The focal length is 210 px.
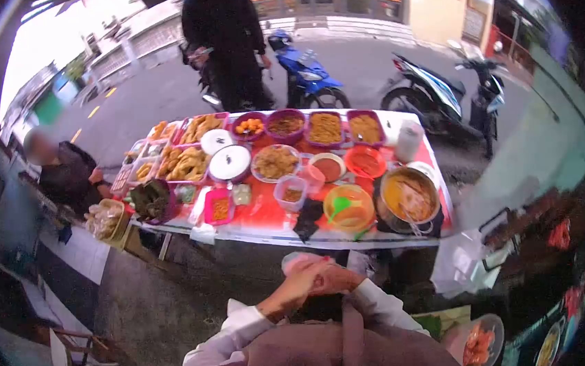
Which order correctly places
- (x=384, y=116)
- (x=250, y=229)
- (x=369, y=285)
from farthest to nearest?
(x=384, y=116) → (x=250, y=229) → (x=369, y=285)

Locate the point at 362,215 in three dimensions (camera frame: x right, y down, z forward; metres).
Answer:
(0.282, 0.129, 0.816)

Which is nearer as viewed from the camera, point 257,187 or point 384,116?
point 257,187

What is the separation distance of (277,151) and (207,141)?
429 millimetres

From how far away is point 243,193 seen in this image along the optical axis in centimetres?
93.4

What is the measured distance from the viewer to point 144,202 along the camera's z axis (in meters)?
0.817

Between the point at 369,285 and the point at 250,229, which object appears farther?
the point at 250,229

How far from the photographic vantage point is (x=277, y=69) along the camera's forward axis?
4.831 feet

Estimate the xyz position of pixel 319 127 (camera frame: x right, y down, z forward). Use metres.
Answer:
(0.145, -0.295, 1.105)

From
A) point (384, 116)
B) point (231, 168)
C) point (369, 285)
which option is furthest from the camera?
point (384, 116)

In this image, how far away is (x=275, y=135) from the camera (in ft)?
3.603

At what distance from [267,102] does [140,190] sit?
1254 mm

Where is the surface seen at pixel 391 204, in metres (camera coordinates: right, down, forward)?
(0.376, 0.079, 0.739)

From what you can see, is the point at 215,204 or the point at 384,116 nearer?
the point at 215,204

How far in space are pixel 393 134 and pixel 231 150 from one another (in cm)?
85.1

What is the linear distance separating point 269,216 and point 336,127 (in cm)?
58.4

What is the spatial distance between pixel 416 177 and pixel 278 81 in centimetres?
130.0

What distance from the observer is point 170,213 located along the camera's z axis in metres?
0.895

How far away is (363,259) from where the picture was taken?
1.301 meters

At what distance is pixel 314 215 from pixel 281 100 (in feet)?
4.155

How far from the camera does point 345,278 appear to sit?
476 mm

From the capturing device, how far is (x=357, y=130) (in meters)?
1.012

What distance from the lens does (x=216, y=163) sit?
97.7cm
